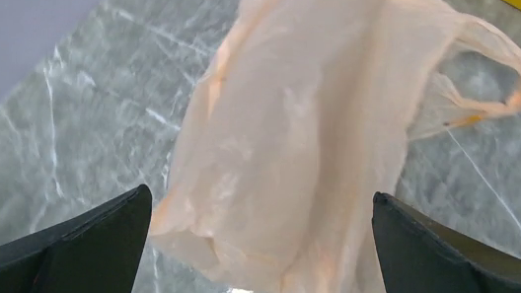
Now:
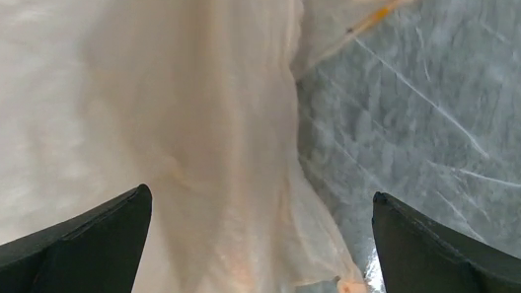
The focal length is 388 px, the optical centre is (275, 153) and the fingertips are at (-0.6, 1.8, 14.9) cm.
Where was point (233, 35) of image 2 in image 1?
[374, 97]
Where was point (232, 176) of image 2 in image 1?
[347, 189]
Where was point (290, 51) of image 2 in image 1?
[408, 122]
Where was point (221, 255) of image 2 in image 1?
[318, 246]
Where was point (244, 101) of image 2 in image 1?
[371, 141]
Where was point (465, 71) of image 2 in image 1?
out of view
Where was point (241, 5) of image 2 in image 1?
[385, 81]
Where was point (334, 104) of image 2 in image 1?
[420, 171]
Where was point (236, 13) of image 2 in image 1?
[380, 84]
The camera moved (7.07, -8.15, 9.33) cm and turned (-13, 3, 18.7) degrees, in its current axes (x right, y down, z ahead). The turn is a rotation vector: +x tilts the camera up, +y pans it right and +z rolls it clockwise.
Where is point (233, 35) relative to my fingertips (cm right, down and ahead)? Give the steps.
Same point in image 1: (374, 97)
Lens distortion: small
Corrected for the turn = (374, 97) rotated by (13, -3, -18.7) degrees = (320, -23)
Shift in x = 320 - 233 = 87 px
Pixels from centre = 320 - 275 = 45 px
Depth = (focal length · move right - pixels from centre · move ahead) / shift = (388 · 7.07 - 45 · 9.33) / 87 = (2743.16 - 419.85) / 87 = 2323.31 / 87 = 26.7 cm
Right of the camera = (x - centre x) · depth / focal length = (233 - 275) · 26.7 / 388 = -2.9 cm
Down from the camera = (y - centre y) · depth / focal length = (35 - 153) · 26.7 / 388 = -8.1 cm
Offset = (right, down, depth) - fingertips = (-2.9, -8.1, 26.7) - (-0.6, 1.8, 14.9) = (-2.3, -9.9, 11.8) cm
Between the fingers? no
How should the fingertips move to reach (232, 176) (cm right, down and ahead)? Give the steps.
Same point in image 1: (347, 189)
Lens distortion: small
Corrected for the turn = (347, 189) rotated by (13, -3, -18.7) degrees = (321, 80)
Shift in y = 80 - 176 = -96 px
Pixels from centre = 80 - 153 = -73 px
Depth = (focal length · move down - pixels from centre · move ahead) / shift = (388 · (-8.15) - (-73) · 9.33) / (-96) = (-3162.2 - (-681.09)) / (-96) = -2481.11 / (-96) = 25.8 cm
Right of the camera = (x - centre x) · depth / focal length = (232 - 275) · 25.8 / 388 = -2.9 cm
Down from the camera = (y - centre y) · depth / focal length = (176 - 153) · 25.8 / 388 = 1.5 cm
Offset = (right, down, depth) - fingertips = (-2.9, 1.5, 25.8) - (-0.6, 1.8, 14.9) = (-2.3, -0.3, 10.9) cm
Between the fingers? no
